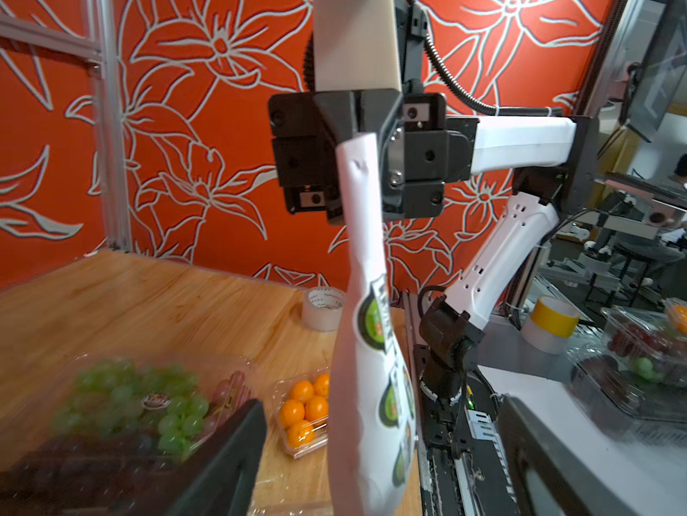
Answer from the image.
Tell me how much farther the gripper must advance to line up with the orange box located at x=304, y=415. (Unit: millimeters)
182 millimeters
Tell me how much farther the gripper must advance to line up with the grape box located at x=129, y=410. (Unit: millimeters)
125 millimeters
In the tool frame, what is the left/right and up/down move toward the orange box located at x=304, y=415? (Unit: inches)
3.7 inches to the left, then 10.4 inches down
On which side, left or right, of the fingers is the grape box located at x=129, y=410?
left
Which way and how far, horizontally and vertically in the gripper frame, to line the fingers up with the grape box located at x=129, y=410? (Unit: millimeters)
245 millimeters to the left, then 176 millimeters down
